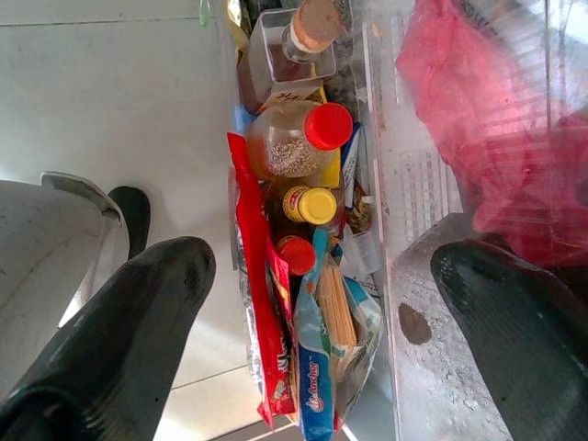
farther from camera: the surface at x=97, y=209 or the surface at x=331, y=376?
The surface at x=331, y=376

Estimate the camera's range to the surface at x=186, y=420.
69 cm

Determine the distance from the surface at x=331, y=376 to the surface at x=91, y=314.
32 cm

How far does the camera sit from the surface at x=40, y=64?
52 cm

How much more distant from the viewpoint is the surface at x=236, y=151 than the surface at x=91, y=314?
34 cm

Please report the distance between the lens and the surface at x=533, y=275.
7 cm

